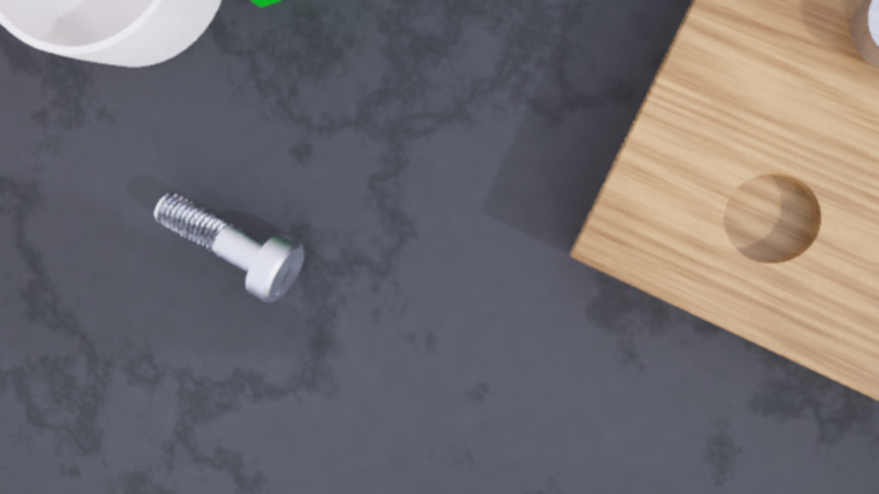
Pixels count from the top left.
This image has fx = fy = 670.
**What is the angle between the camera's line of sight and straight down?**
12°

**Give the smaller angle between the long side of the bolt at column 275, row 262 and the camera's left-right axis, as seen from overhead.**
27°

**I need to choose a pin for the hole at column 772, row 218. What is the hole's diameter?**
2.1 centimeters

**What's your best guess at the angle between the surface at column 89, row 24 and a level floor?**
0°

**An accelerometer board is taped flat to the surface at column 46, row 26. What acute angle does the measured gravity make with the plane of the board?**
5°

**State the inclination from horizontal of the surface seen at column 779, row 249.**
1°

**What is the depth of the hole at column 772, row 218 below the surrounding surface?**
0.6 centimeters

